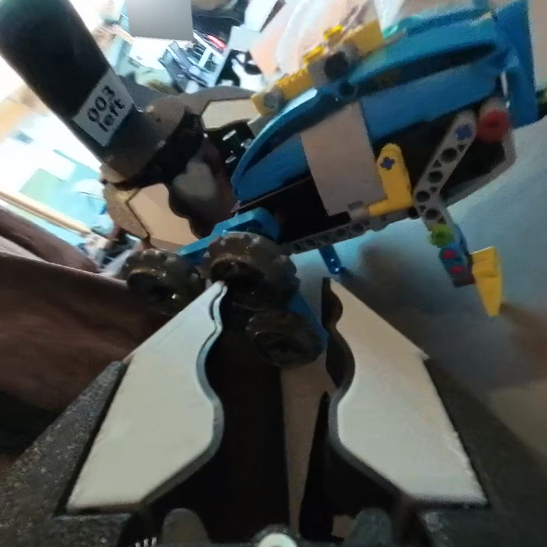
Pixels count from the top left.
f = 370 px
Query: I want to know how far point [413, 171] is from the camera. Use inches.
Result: 5.3 inches
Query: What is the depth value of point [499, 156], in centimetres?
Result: 12.6 centimetres
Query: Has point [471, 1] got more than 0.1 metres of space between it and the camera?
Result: yes
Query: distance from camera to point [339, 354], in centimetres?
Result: 10.2 centimetres
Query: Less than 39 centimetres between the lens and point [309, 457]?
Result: yes
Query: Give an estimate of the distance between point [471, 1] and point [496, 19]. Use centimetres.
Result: 2.9 centimetres
